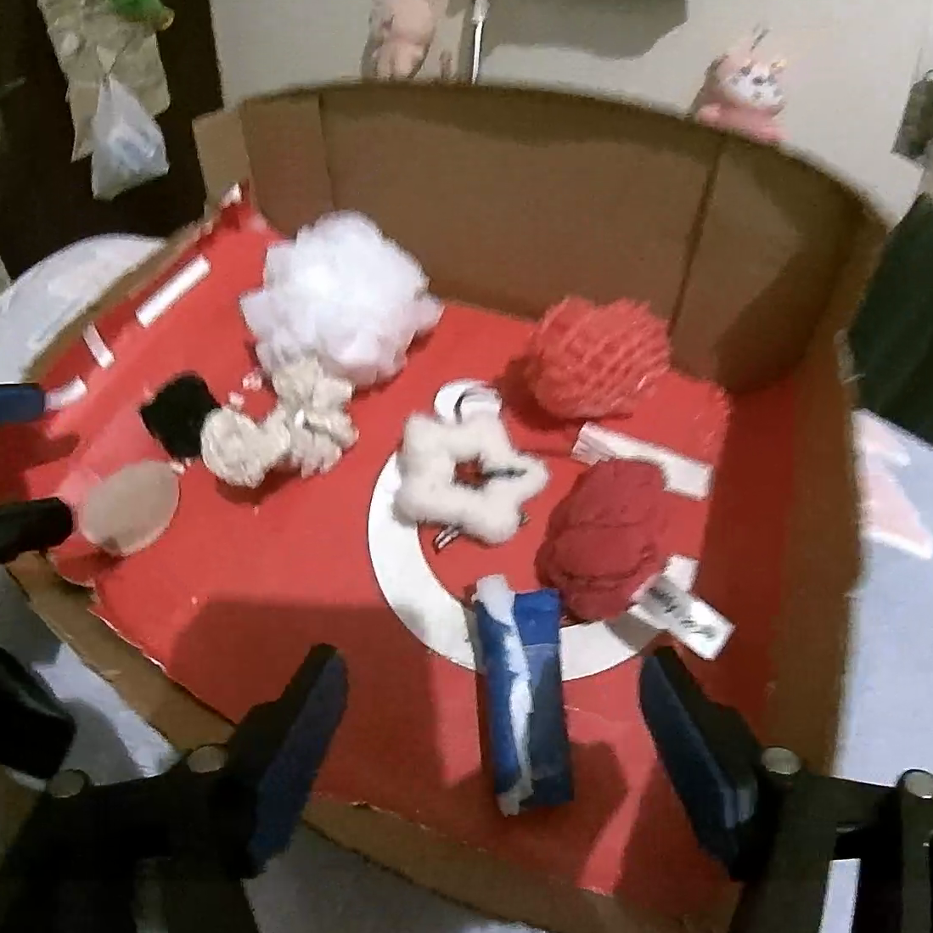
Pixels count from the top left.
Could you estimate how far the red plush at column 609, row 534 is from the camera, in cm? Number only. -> 18
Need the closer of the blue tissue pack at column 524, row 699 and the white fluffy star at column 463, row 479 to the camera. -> blue tissue pack
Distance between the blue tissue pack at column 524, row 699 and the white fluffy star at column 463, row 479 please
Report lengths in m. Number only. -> 0.10
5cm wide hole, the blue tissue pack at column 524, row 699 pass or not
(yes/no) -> yes
